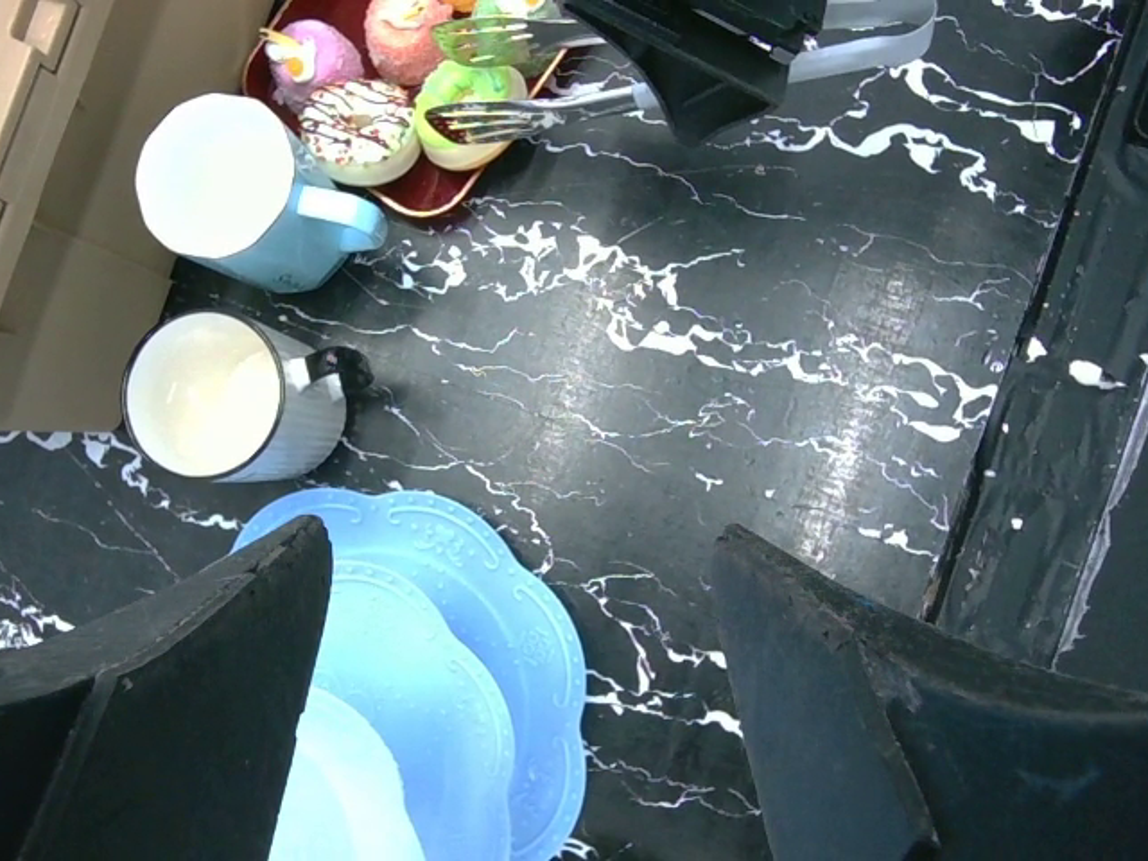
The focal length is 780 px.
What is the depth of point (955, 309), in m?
0.432
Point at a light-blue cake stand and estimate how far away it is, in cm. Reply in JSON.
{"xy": [465, 660], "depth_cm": 34.0}
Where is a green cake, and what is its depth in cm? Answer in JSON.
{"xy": [472, 86], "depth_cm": 43.0}
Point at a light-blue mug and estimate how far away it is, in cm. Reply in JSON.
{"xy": [235, 191], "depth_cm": 37.7}
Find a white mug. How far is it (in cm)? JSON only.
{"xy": [214, 393], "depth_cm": 39.0}
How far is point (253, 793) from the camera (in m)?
0.109
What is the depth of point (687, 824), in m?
0.436
